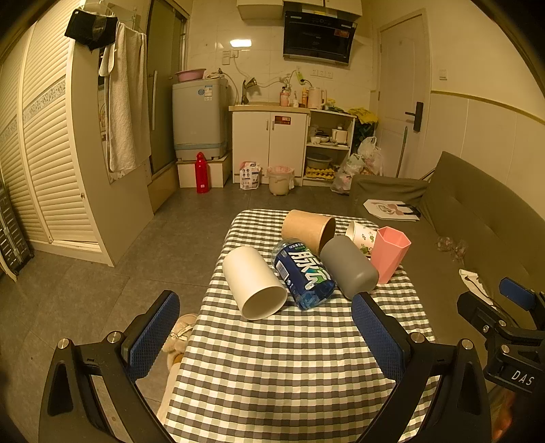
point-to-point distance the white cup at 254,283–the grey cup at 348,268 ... 0.154 m
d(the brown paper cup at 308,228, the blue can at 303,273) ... 0.116 m
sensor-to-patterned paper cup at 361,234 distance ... 0.390 m
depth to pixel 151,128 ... 1.361 m
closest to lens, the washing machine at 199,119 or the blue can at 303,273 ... The blue can
